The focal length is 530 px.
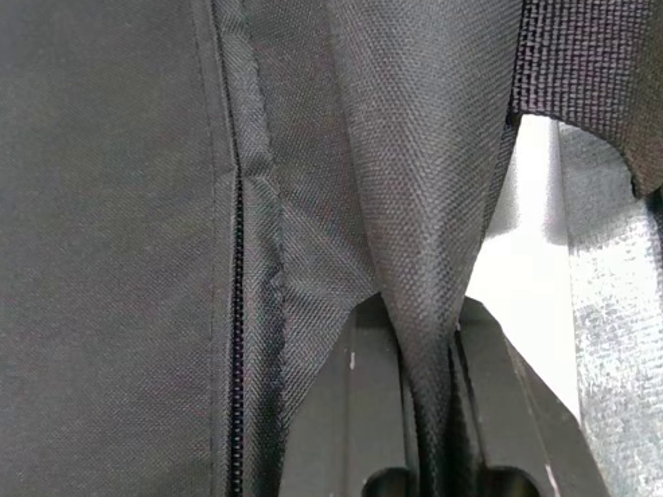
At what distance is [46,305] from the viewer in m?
0.146

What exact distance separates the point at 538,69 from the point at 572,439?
5.7 centimetres

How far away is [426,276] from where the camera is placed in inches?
2.78

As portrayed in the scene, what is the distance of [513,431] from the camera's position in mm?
61

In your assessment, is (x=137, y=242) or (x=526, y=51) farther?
(x=137, y=242)

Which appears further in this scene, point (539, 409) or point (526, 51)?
point (526, 51)

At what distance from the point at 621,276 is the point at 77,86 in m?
0.155

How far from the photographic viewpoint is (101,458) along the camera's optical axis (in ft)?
0.403

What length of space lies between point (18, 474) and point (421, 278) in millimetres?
124

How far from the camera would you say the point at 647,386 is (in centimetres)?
9.0

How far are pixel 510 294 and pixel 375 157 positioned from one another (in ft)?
0.169

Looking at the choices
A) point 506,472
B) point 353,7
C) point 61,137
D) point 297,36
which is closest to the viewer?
point 506,472

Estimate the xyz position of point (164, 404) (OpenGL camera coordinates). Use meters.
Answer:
(-0.036, -0.034, -0.115)

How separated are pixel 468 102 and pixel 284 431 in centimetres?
6.2

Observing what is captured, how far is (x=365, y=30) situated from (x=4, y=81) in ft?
0.489

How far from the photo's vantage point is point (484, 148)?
0.078 meters

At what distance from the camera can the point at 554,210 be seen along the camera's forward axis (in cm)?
11.4

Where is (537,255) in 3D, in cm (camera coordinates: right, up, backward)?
(4.4, -0.2, -11.2)

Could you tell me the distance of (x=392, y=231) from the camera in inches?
2.92

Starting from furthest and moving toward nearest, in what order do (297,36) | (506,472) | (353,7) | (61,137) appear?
(61,137)
(297,36)
(353,7)
(506,472)

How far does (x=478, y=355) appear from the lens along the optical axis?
6.8 centimetres

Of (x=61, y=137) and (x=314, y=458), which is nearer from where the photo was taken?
(x=314, y=458)

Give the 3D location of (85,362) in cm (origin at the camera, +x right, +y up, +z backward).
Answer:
(-6.0, -2.8, -13.3)
